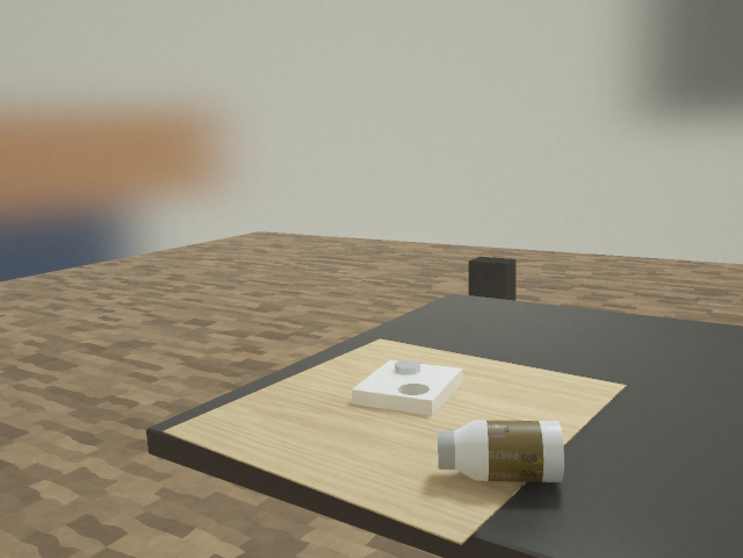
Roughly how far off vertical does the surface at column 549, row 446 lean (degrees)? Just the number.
34
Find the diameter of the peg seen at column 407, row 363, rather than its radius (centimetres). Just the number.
3
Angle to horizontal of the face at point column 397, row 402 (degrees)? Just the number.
89
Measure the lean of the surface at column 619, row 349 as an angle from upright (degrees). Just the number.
90
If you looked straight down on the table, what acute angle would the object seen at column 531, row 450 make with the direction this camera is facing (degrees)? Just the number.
84
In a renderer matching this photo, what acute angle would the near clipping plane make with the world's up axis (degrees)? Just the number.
12
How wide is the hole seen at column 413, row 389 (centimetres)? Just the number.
3
